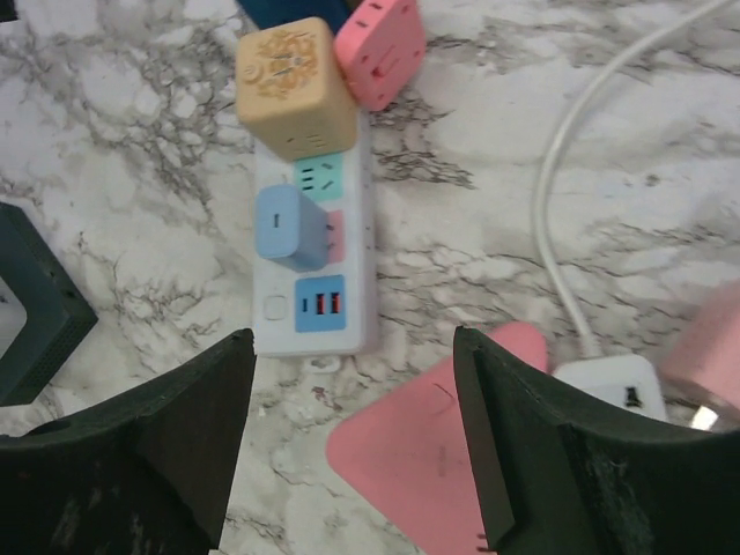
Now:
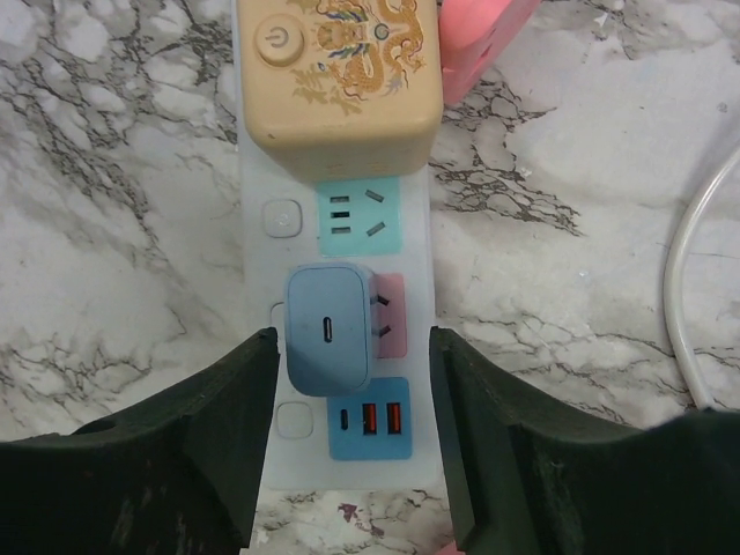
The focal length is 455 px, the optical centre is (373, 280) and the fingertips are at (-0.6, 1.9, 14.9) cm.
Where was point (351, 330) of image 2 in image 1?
[288, 220]
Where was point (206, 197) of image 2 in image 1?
[242, 187]
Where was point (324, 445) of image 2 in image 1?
[292, 322]
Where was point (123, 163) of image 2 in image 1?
[197, 173]
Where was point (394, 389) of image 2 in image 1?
[336, 283]
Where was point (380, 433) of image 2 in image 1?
[327, 313]
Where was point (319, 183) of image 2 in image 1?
[296, 161]
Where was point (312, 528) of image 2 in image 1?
[295, 406]
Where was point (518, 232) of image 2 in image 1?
[432, 191]
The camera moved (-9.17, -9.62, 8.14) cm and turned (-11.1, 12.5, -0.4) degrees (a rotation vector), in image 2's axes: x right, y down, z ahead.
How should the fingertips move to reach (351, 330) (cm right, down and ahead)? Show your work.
Same point in image 1: (288, 220)
Lens distortion: small
Without the rotation = (288, 220) rotated by (11.1, -12.5, 0.4) degrees = (173, 118)
Parallax in y = 118 - 330 = -212 px
Pixels from centre = 118 - 280 = -162 px
Depth = (focal length * move down - pixels from centre * move ahead) / parallax = (455 * (-9.62) - (-162) * 8.14) / (-212) = (-4377.1 - (-1318.68)) / (-212) = -3058.42 / (-212) = 14.4 cm
Right of the camera = (x - centre x) * depth / focal length = (351 - 373) * 14.4 / 455 = -0.7 cm
Down from the camera = (y - centre y) * depth / focal length = (330 - 280) * 14.4 / 455 = 1.6 cm
Offset = (right, down, depth) - fingertips = (-0.7, 1.6, 14.4) - (-0.6, 1.9, 14.9) = (-0.1, -0.3, -0.5) cm
Between the fingers? yes
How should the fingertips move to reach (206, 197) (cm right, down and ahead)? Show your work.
Same point in image 1: (242, 187)
Lens distortion: small
Without the rotation = (242, 187) rotated by (11.1, -12.5, 0.4) degrees = (113, 74)
Parallax in y = 74 - 197 = -123 px
Pixels from centre = 74 - 280 = -206 px
Depth = (focal length * move down - pixels from centre * move ahead) / parallax = (455 * (-9.62) - (-206) * 8.14) / (-123) = (-4377.1 - (-1676.84)) / (-123) = -2700.26 / (-123) = 22.0 cm
Right of the camera = (x - centre x) * depth / focal length = (206 - 373) * 22.0 / 455 = -8.1 cm
Down from the camera = (y - centre y) * depth / focal length = (197 - 280) * 22.0 / 455 = -4.0 cm
Offset = (right, down, depth) - fingertips = (-8.1, -4.0, 22.0) - (-0.6, 1.9, 14.9) = (-7.5, -5.9, 7.1) cm
Between the fingers? no
